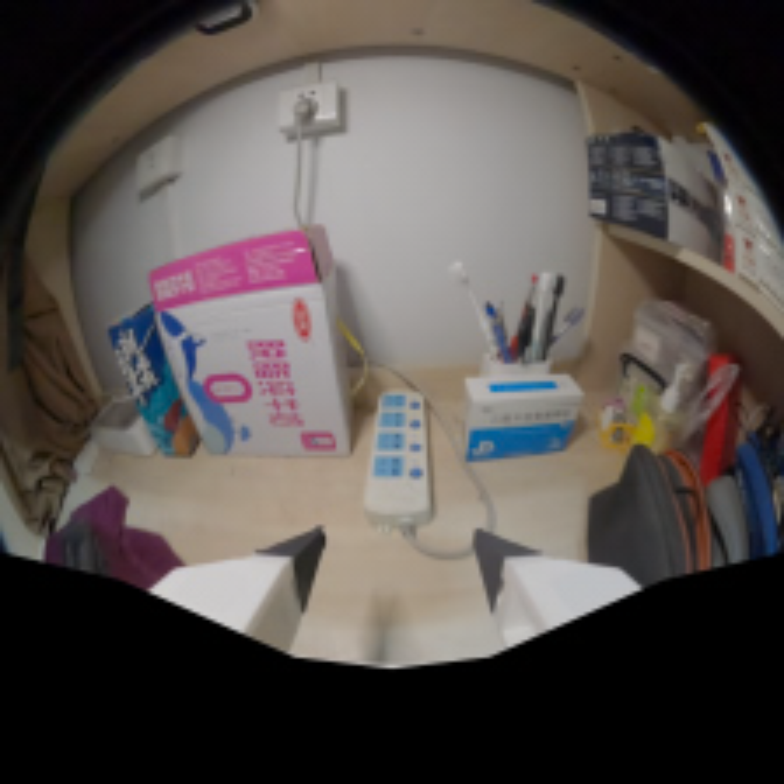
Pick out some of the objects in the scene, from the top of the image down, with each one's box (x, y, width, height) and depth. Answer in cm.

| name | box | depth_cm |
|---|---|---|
| pink and white box | [150, 228, 200, 227] | 30.3 |
| toothbrush | [448, 262, 52, 95] | 29.0 |
| pen | [518, 276, 21, 84] | 33.2 |
| blue snack package | [108, 304, 92, 151] | 28.4 |
| pen holder | [480, 354, 73, 24] | 37.0 |
| blue and white box | [466, 374, 118, 88] | 33.4 |
| white power strip | [364, 392, 70, 140] | 33.2 |

